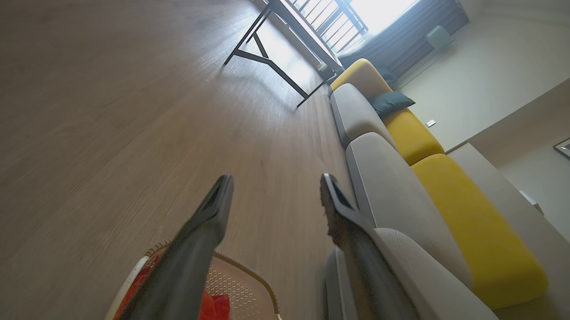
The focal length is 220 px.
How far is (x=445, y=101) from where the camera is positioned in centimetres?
246.9

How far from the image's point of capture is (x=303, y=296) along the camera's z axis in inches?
27.92

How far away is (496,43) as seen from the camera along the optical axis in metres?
2.351

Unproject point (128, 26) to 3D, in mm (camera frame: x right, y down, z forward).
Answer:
(-655, -540, 901)

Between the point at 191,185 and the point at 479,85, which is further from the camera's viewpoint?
the point at 479,85

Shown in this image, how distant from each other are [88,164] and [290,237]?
65.8cm

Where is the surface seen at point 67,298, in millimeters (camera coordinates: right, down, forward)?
(-371, 254, 353)

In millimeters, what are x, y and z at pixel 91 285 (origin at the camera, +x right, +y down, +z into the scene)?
(-354, 246, 386)

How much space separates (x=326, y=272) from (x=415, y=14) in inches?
140.49

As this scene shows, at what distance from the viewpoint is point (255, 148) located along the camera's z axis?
1021mm

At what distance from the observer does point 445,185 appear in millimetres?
1591

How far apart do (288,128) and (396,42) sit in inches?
109.71

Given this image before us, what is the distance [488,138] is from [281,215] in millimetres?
2280

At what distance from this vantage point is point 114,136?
0.588 m

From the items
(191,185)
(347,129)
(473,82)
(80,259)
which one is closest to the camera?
(80,259)

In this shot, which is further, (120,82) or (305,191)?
(305,191)

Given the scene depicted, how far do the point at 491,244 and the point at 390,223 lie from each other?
0.632 meters

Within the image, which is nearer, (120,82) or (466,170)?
(120,82)

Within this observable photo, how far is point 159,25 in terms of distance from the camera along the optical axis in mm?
1067

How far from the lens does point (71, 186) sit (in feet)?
1.489

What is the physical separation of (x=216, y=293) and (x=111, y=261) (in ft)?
0.741

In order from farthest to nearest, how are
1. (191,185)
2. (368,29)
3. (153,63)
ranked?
(368,29) → (153,63) → (191,185)

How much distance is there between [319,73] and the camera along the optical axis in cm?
335.4
